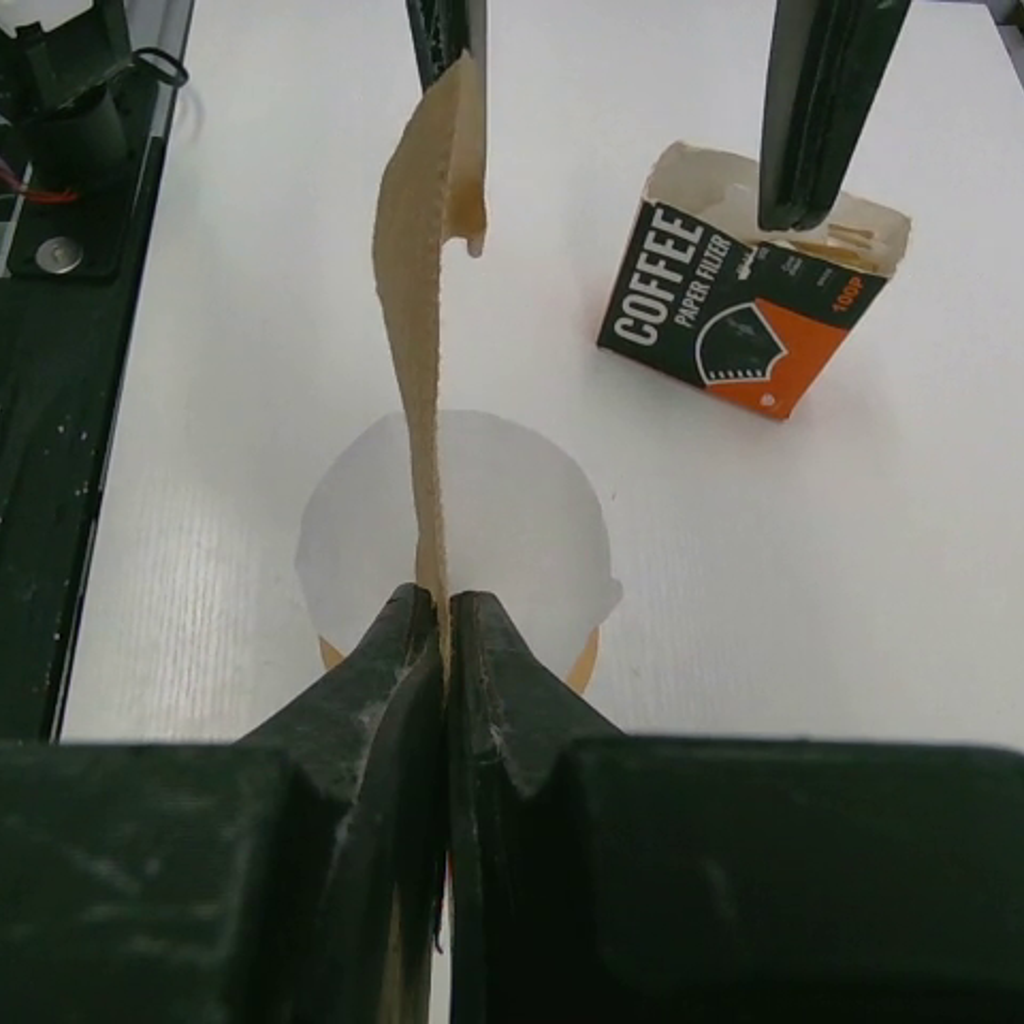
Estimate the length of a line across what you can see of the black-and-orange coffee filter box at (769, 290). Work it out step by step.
Real span ≈ 12.9 cm
Edges: (630, 242), (856, 321)
Span in the image = √((856 − 630)² + (321 − 242)²) = 239 px
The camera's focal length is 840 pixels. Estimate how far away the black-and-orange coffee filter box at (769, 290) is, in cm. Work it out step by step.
Depth = focal length × real span / span in the image = 840 × 12.9 / 239 = 45.3 cm
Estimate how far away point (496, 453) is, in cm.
30.0
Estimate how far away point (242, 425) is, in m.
0.509
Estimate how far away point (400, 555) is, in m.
0.270
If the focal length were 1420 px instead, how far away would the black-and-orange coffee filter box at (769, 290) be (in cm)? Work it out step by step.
Depth = focal length × real span / span in the image = 1420 × 12.9 / 239 = 76.6 cm
